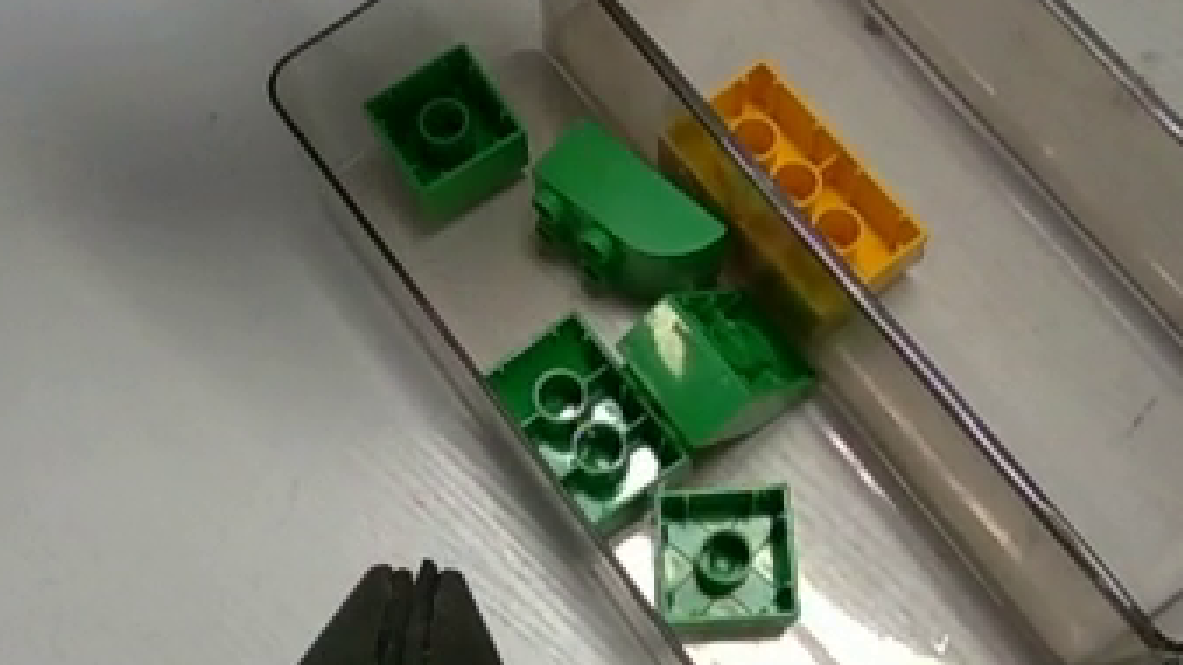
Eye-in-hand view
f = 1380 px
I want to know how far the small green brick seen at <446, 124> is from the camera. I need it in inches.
14.4 in
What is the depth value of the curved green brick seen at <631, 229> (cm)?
33.4 cm
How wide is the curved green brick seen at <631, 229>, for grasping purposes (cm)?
3.2 cm
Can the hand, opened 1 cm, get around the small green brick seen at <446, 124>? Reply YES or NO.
NO
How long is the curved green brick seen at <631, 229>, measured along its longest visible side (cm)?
5.0 cm
